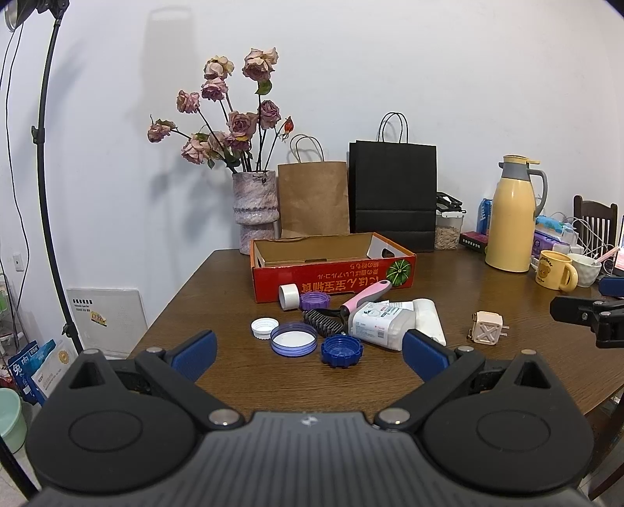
further back: the surface at 261,399 or the surface at 453,87: The surface at 453,87.
estimated depth of the surface at 265,77: 54.0cm.
the surface at 218,87 depth estimate: 56.2cm.
depth of the surface at 471,290: 56.3cm.
the surface at 172,65 observed depth: 73.9cm.
